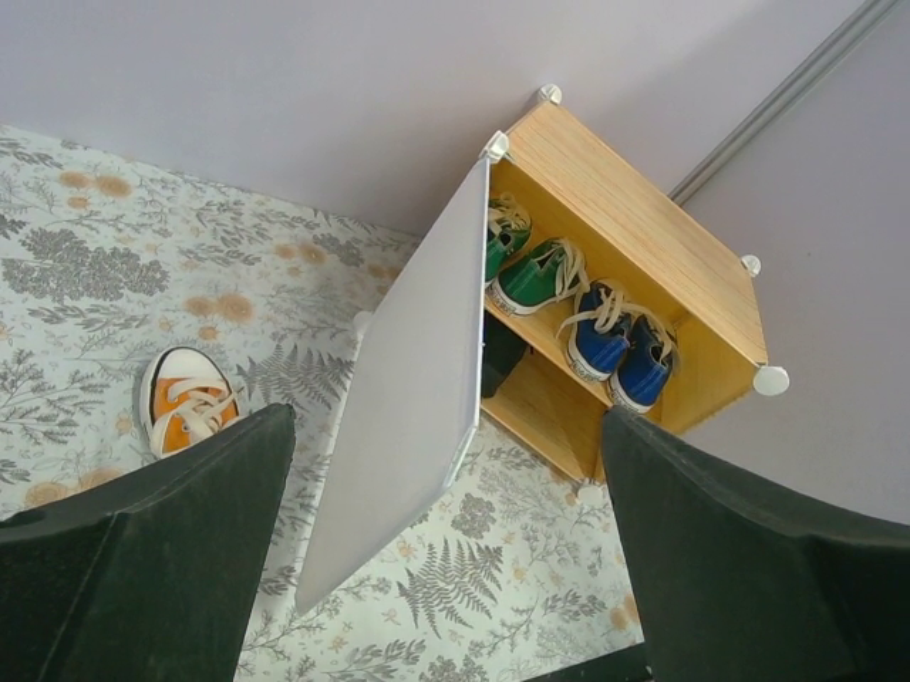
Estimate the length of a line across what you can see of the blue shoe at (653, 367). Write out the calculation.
True size ≈ 6.1 cm
Opposite edges: (626, 355), (670, 375)
Size in pixels = sqrt((670 - 626)^2 + (375 - 355)^2) = 48 px
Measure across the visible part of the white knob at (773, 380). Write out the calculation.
True size ≈ 3.6 cm
Opposite edges: (754, 380), (789, 380)
Size in pixels = 789 - 754 = 35 px
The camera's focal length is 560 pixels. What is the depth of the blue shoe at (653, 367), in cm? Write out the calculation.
Distance from the camera = focal length * true size / size in pixels = 560 * 6.1 / 48 = 71.2 cm
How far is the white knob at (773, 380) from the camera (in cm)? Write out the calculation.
Distance from the camera = focal length * true size / size in pixels = 560 * 3.6 / 35 = 57.6 cm
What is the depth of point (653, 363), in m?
0.69
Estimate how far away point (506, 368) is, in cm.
77.9
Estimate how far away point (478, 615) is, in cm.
60.4
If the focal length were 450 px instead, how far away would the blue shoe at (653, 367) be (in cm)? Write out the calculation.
Distance from the camera = focal length * true size / size in pixels = 450 * 6.1 / 48 = 57.2 cm
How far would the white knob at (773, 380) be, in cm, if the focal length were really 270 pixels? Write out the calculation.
Distance from the camera = focal length * true size / size in pixels = 270 * 3.6 / 35 = 27.8 cm
